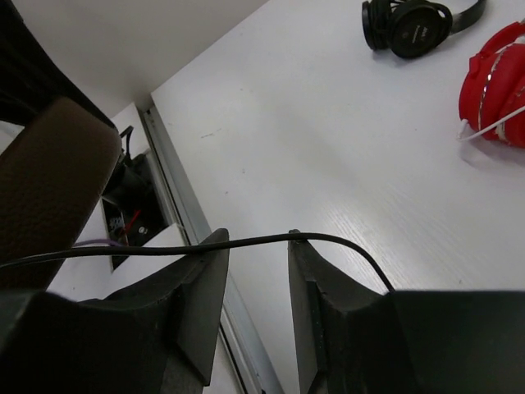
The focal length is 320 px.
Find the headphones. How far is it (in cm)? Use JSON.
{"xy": [411, 28], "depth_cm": 41.1}
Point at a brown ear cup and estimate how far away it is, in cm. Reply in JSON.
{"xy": [57, 166], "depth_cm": 11.0}
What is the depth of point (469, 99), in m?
0.315
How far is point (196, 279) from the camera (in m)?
0.089
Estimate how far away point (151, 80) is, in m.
0.713
